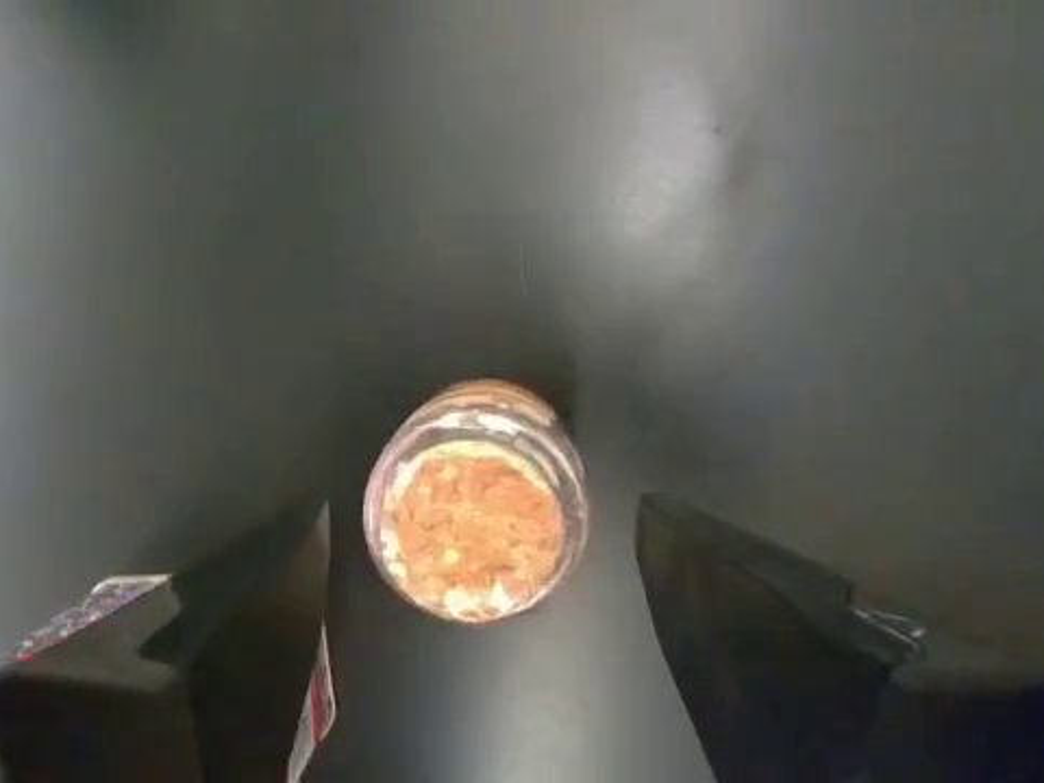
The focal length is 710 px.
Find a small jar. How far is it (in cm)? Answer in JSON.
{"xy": [475, 510], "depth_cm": 11.4}
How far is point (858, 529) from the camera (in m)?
0.164
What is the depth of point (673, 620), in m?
0.096
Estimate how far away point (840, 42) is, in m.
0.153
